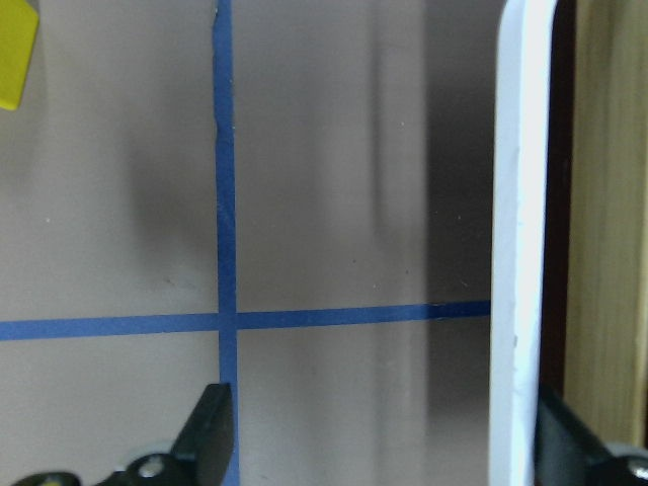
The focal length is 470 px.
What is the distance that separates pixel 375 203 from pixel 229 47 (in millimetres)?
116

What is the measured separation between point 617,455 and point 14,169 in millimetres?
266

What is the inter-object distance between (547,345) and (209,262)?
0.565 ft

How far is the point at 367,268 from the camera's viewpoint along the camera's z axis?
0.929 ft

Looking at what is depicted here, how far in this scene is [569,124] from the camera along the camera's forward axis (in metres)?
0.16

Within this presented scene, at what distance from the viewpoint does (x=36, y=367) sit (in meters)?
0.25

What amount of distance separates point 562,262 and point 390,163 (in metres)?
0.13

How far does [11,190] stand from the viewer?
0.23 meters

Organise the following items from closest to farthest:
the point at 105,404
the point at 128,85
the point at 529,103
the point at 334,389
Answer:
the point at 529,103 → the point at 128,85 → the point at 105,404 → the point at 334,389

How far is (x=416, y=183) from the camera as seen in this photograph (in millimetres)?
283

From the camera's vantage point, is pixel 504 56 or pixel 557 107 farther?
pixel 557 107

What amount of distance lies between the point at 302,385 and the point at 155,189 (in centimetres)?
14.0

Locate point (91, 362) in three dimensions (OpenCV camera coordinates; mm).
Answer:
(-129, 65, 253)

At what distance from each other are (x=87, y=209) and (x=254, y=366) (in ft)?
0.41

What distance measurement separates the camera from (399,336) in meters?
0.29

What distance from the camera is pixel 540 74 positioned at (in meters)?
0.11

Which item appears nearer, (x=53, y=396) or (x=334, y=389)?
(x=53, y=396)

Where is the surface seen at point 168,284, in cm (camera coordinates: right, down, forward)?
(-8.9, 2.3, 25.7)

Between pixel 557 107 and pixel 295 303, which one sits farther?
pixel 295 303

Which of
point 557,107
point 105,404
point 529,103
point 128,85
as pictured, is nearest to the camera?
point 529,103

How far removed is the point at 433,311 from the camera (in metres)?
0.30

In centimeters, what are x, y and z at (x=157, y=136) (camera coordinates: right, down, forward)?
(-9.0, -5.5, 24.4)

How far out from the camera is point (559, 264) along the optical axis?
0.17m
